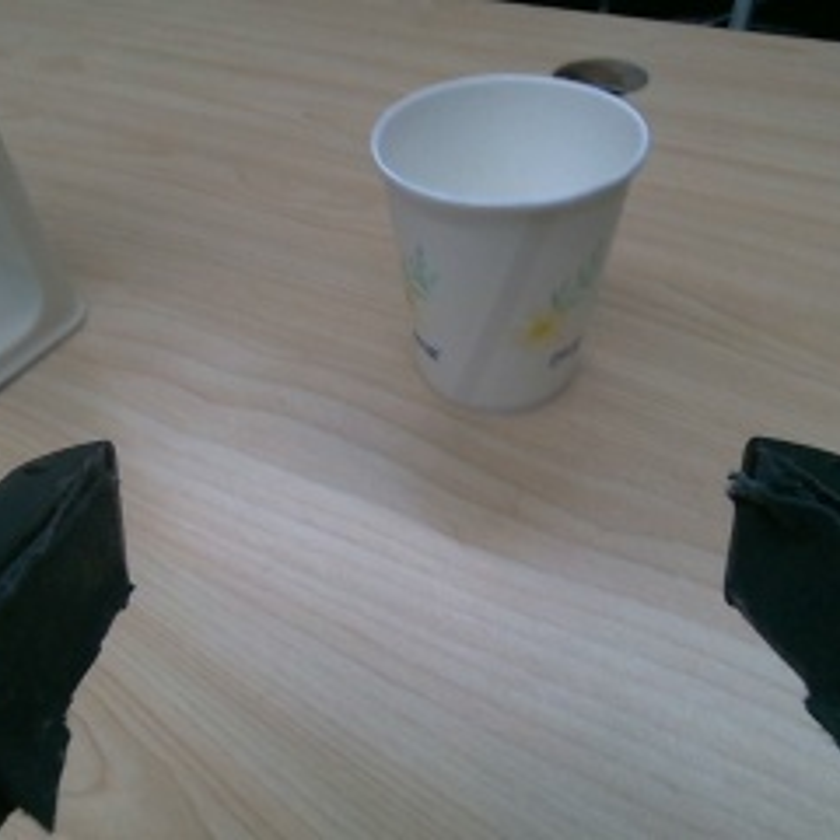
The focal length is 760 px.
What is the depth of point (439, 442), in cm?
23.7
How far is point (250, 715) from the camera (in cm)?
18.3
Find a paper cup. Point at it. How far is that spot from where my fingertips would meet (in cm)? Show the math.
Where the fingertips would meet: pixel (419, 463), depth ≈ 11.2 cm
Paper cup: pixel (512, 236), depth ≈ 18.6 cm
Ahead = object depth − fingertip depth = 18.6 − 11.2 = 7.4 cm
Right of the fingertips ≈ 2.9 cm
Down from the fingertips ≈ -5.1 cm
Distance = √(ahead² + right² + down²) = √(7.4² + 2.9² + (-5.1)²) = 9.4 cm
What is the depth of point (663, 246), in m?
0.296
